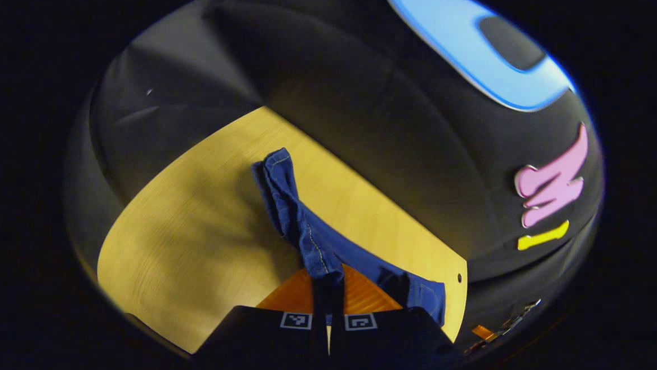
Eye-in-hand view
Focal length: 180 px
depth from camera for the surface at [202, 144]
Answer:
~26.3 cm.
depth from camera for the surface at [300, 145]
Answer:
~38.9 cm.
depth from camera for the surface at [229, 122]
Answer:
~32.2 cm.
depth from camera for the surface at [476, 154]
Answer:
~22.2 cm.
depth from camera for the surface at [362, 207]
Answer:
~39.6 cm.
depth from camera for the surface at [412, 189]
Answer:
~37.3 cm.
